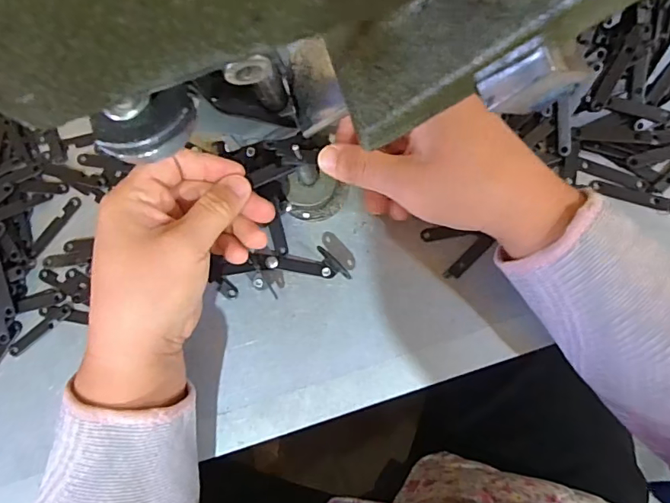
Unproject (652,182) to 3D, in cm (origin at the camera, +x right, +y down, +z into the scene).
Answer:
(20.7, -4.5, 31.3)

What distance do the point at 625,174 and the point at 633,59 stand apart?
0.072m

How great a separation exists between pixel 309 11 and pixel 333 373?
26.3 cm

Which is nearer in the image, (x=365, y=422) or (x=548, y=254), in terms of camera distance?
(x=548, y=254)

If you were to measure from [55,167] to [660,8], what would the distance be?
0.413m

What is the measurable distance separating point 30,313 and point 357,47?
30.1cm

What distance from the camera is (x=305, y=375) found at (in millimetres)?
316

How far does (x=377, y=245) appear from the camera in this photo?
0.322 metres

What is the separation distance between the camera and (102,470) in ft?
0.806

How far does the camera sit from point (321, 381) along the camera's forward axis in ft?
1.035

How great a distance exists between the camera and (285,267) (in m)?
0.320

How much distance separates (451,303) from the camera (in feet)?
1.031

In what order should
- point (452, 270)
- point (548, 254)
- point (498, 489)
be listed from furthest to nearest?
point (498, 489) → point (452, 270) → point (548, 254)

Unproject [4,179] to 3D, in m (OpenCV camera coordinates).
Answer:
(-0.229, -0.050, 0.337)

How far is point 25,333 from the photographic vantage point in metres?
0.332

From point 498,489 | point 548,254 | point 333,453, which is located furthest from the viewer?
point 333,453

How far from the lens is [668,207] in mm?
310

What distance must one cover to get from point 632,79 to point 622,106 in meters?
0.017

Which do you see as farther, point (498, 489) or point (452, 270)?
point (498, 489)

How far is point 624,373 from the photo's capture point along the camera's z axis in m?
0.253

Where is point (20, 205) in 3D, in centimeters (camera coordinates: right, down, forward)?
(-21.8, -3.2, 33.7)

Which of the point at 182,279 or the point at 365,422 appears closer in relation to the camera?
the point at 182,279
